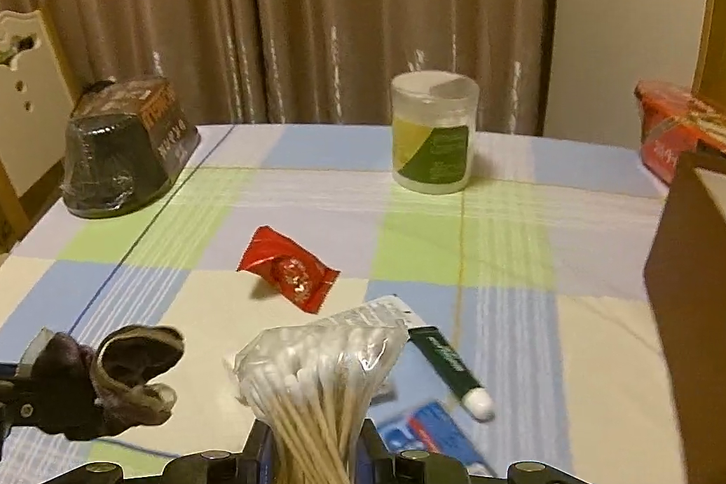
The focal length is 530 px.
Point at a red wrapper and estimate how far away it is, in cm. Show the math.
Position in the image: (301, 278)
Endpoints: (249, 245), (327, 293)
Size in pixels = √((327 − 249)² + (293 − 245)²) = 92 px
True size ≈ 6.8 cm
Distance from the camera = focal length × true size / size in pixels = 530 × 6.8 / 92 = 39.2 cm
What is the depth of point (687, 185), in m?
0.285
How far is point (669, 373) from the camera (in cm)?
29.6
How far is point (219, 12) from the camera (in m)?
1.296
